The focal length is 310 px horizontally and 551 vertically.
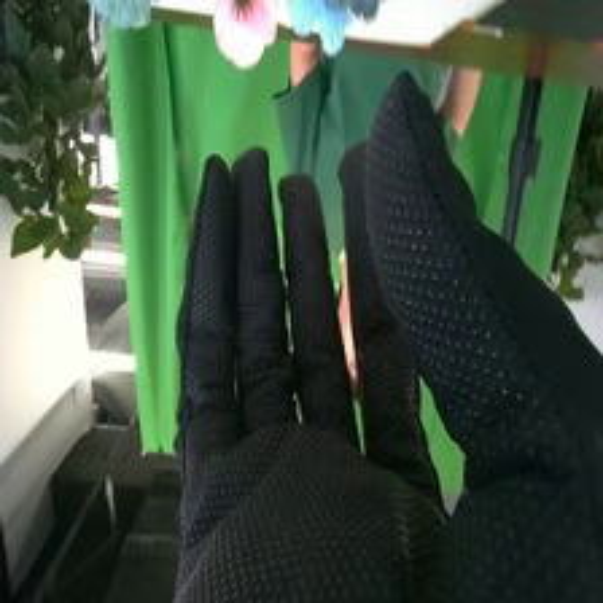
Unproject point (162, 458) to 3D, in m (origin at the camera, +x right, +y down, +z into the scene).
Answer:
(-1.490, 0.944, 3.186)

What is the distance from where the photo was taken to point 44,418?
2.896 m

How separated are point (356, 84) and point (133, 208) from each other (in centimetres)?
102.9

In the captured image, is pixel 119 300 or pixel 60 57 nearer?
pixel 60 57

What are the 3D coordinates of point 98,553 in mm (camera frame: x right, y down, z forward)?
(-1786, 1236, 2610)

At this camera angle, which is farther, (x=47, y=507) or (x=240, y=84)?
(x=47, y=507)

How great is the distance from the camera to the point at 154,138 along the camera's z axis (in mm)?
1291

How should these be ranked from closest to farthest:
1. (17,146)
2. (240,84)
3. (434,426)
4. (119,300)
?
(240,84) → (434,426) → (17,146) → (119,300)

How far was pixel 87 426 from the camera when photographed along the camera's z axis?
11.503 feet

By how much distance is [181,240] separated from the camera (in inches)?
52.85

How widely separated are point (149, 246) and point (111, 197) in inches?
107.61

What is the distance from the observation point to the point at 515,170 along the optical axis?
1.362 feet

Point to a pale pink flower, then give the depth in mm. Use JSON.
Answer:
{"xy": [246, 30], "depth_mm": 221}

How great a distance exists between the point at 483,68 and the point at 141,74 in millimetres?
1271

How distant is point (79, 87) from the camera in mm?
2349

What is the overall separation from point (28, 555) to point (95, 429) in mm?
861

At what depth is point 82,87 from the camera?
2.362 meters

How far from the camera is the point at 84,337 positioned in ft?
10.743
